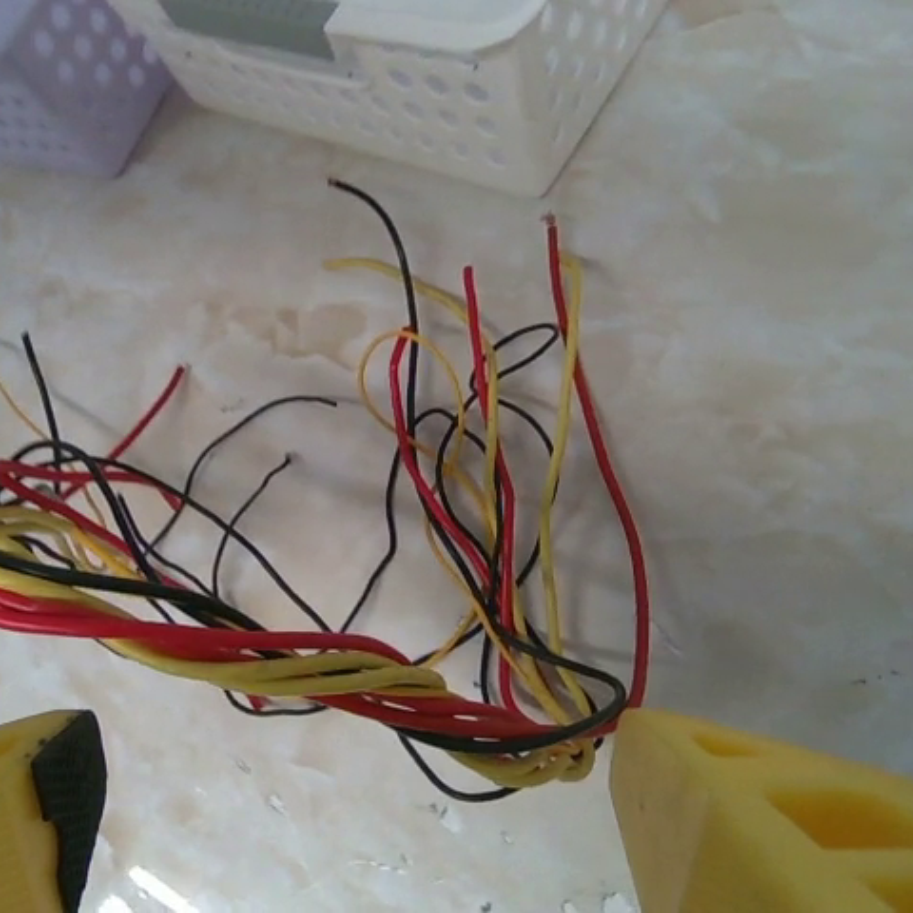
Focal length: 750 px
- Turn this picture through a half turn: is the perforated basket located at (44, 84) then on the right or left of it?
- right
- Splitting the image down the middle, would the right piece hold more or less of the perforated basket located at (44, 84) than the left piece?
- less
